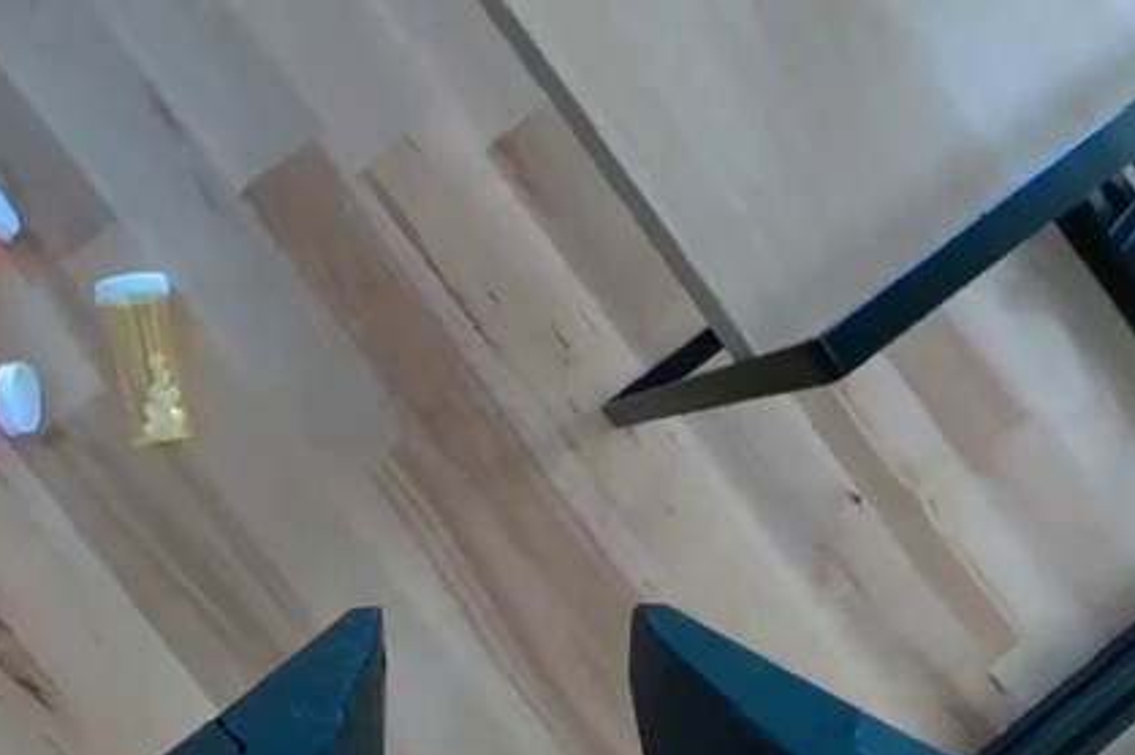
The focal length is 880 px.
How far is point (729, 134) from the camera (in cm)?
21.5
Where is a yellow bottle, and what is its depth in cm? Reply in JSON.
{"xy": [142, 354], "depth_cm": 34.9}
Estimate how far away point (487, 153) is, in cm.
36.1
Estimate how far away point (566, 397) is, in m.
0.366
